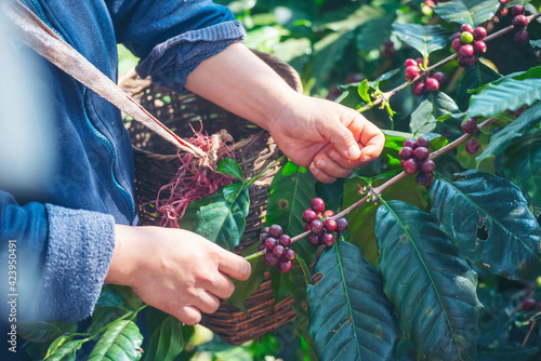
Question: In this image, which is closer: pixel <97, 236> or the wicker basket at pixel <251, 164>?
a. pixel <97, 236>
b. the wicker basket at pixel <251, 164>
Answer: a

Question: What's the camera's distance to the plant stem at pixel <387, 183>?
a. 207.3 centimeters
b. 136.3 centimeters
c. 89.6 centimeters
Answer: c

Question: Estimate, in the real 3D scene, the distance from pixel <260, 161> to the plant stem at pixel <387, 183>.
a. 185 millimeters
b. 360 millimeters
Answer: a

